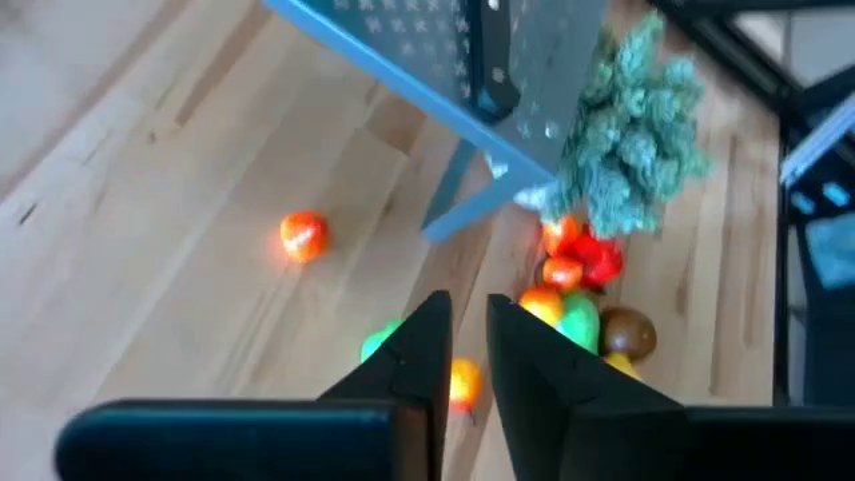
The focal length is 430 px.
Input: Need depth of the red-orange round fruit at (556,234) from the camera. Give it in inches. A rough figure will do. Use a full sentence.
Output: From where the picture was taken, the red-orange round fruit at (556,234) is about 14 inches away.
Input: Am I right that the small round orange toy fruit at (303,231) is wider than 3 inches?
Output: No.
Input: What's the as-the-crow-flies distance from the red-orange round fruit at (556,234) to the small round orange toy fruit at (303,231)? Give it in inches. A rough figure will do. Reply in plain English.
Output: Straight-line distance, the red-orange round fruit at (556,234) to the small round orange toy fruit at (303,231): 8 inches.
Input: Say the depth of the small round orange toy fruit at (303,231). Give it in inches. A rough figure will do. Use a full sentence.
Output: Seen from the camera, the small round orange toy fruit at (303,231) lies at a depth of 10 inches.
